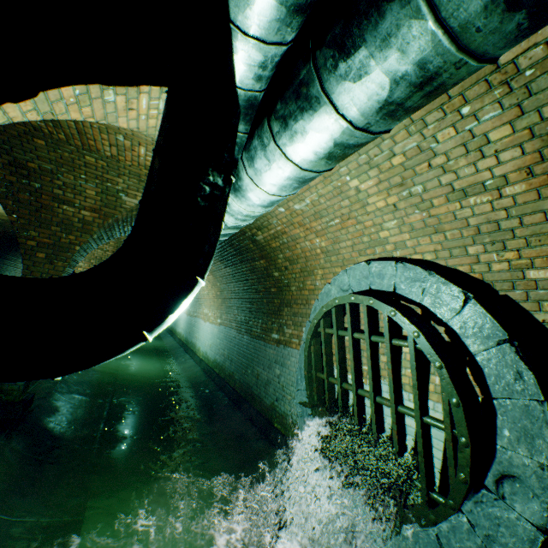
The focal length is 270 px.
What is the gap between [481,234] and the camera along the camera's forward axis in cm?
255

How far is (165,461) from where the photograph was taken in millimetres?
5082

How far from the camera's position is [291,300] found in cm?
599

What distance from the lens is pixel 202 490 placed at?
444 cm

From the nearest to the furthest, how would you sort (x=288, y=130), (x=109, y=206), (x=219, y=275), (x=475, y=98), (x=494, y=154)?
1. (x=288, y=130)
2. (x=475, y=98)
3. (x=494, y=154)
4. (x=109, y=206)
5. (x=219, y=275)

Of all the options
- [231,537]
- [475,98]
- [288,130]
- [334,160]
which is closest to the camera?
[288,130]

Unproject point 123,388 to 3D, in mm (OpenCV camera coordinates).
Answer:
(-4773, 3631, 8703)

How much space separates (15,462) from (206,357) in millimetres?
7790

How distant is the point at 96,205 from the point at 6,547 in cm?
457

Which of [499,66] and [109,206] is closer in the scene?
[499,66]

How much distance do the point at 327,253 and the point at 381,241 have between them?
1115 millimetres

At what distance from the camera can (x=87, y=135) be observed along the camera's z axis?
3.67 meters

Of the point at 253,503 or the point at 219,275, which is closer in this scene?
the point at 253,503

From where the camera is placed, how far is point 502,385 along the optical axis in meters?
2.28

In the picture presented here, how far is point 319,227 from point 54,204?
15.1 ft

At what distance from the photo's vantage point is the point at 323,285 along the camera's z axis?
490 centimetres

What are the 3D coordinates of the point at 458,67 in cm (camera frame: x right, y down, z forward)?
(69, -78, 103)

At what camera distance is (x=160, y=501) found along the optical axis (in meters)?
4.03

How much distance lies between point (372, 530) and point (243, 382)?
5.03m

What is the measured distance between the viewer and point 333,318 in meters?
3.88

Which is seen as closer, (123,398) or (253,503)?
(253,503)

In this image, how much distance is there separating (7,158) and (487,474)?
23.0 feet

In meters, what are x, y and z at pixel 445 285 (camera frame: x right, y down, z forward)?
(1.72, 0.12, 2.74)
